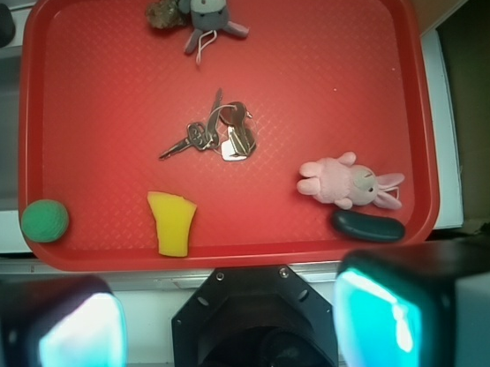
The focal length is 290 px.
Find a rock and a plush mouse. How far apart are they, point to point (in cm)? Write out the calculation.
Rock: at (163, 11), depth ≈ 27.1 cm
Plush mouse: at (207, 6), depth ≈ 26.1 cm
Offset in the image plane ≈ 4.2 cm
Depth offset = 27.1 − 26.1 = 1.0 cm
Distance = √(offset in the image plane² + depth offset²) = √(4.2² + 1.0²) = 4.3 cm
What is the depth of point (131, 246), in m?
0.275
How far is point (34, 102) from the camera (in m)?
0.277
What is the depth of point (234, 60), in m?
0.289
